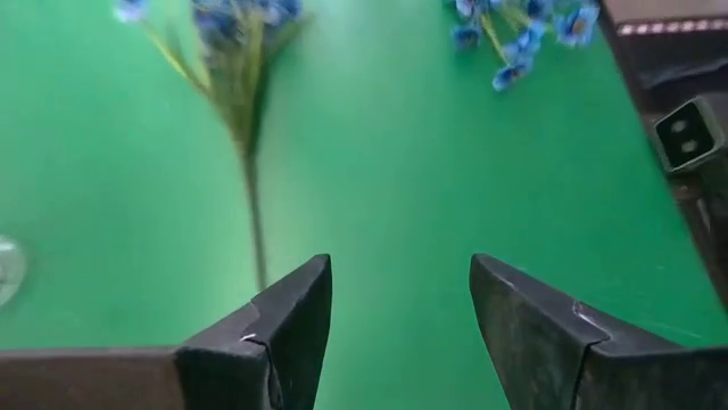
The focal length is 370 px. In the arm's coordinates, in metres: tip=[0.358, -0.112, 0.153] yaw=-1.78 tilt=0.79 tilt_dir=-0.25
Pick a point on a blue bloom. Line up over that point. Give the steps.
Blue bloom: pixel (575, 26)
Spot straight below the gripper: (376, 332)
Gap right in the picture ≈ 0.161 m
Gap up in the picture ≈ 0.230 m
Picture right, in the arm's axes = (cos(yaw), sin(yaw)) = (cos(-1.78), sin(-1.78)) = (-0.208, -0.978)
Picture up, in the arm's axes = (-sin(yaw), cos(yaw)) = (0.978, -0.208)
Move = gap right × picture right + gap up × picture up = 0.161 × (-0.208, -0.978) + 0.230 × (0.978, -0.208) = (0.191, -0.205) m
New position = tip + move = (0.358, -0.112) + (0.191, -0.205) = (0.549, -0.317) m
Length of the move = √(0.191² + (-0.205)²) = 0.280 m
Lined up already (within 0.02 m)? 0.280 ≥ 0.02, so no
